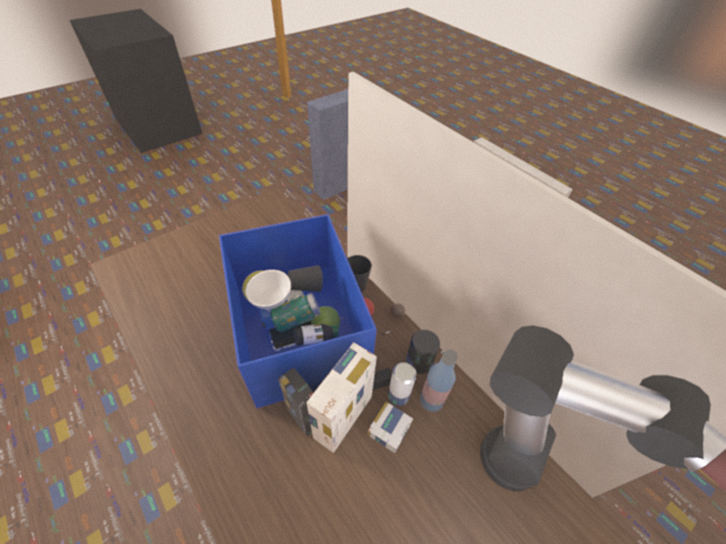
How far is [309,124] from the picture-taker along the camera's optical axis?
254.1 centimetres

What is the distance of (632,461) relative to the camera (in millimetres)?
1190

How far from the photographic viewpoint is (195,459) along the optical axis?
0.88 meters

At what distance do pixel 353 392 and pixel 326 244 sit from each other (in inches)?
20.50

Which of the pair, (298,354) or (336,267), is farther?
(336,267)

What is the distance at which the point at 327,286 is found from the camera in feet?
3.99

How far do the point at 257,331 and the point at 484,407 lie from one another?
63.8 centimetres

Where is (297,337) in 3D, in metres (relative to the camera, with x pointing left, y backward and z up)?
(0.161, -0.959, -0.161)

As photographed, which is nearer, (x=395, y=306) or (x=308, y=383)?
(x=308, y=383)

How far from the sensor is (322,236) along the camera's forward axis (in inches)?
45.61

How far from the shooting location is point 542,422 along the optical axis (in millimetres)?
704

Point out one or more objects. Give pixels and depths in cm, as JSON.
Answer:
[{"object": "block", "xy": [382, 378], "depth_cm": 98.1}, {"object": "cup", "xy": [306, 279], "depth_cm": 103.1}, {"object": "bottle", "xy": [439, 382], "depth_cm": 86.2}]

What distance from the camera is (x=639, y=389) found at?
0.65 meters

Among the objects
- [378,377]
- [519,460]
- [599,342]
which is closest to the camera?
[519,460]

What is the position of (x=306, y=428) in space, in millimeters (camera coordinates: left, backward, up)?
(128, -883, -354)

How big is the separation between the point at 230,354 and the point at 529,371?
763mm

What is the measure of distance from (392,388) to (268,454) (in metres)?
0.32

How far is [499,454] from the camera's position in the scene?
2.625 ft
